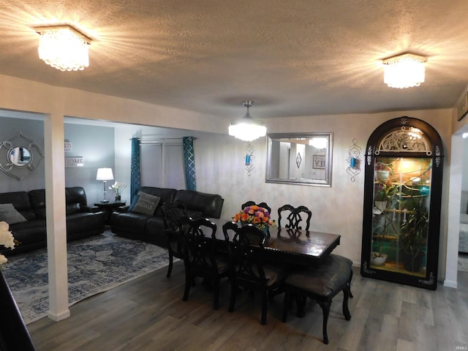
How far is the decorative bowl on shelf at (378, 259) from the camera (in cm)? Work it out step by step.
Edges: (370, 258), (386, 258)
Actual size ≈ 22.5 cm
Size in pixels = 386 − 370 = 16 px
Focal length ≈ 310 px
Depth = focal length × actual size / size in pixels = 310 × 22.5 / 16 = 435.9 cm
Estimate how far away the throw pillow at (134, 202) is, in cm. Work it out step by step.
Edges: (138, 193), (129, 211)
Actual size ≈ 42.6 cm
Size in pixels = √((138 − 129)² + (211 − 193)²) = 20 px
Depth = focal length × actual size / size in pixels = 310 × 42.6 / 20 = 660.3 cm
